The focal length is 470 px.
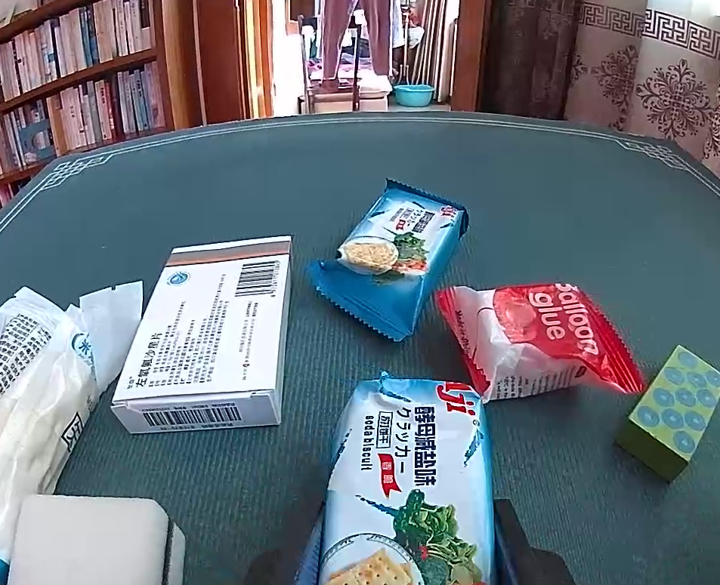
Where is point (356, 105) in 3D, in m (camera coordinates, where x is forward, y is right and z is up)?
(3.100, -0.054, 1.328)

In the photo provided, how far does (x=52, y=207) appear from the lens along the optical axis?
14.20 inches

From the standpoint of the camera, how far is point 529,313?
17.2 cm

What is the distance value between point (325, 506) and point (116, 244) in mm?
253

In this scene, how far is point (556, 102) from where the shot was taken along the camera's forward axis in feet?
2.859

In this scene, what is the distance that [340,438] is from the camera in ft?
0.385

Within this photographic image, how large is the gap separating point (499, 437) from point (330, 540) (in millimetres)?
83

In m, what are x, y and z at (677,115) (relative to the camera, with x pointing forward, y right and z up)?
(0.581, 0.481, 0.316)

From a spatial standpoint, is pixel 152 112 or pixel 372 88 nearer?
pixel 152 112

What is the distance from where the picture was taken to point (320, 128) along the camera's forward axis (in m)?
0.438

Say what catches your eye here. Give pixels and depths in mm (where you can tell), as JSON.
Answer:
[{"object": "white plastic-wrapped pack", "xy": [1, 420]}, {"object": "blue soda-cracker packet", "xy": [409, 541], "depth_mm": 91}, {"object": "red balloon-glue packet", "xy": [545, 337], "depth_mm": 162}, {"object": "white medicine box", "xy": [213, 330], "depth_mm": 175}, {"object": "green dotted block", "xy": [674, 409], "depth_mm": 142}, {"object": "white sponge", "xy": [84, 564], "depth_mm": 94}]

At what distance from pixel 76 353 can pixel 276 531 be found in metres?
0.101

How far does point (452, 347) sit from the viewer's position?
0.630ft

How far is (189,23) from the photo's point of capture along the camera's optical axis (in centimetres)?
117.8

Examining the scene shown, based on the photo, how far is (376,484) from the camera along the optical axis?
10.4 cm

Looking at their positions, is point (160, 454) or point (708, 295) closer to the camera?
point (160, 454)

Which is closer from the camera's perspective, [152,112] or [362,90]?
[152,112]

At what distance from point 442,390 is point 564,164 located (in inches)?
12.80
